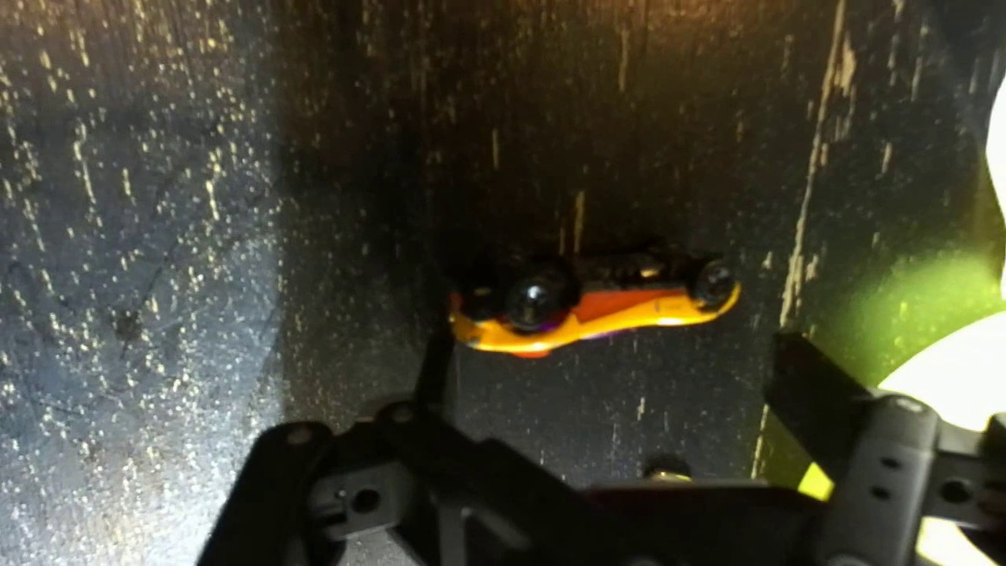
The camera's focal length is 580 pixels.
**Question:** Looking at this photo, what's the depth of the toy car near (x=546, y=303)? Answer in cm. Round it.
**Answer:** 13 centimeters.

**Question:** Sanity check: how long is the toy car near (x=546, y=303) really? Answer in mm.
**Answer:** 69 millimeters.

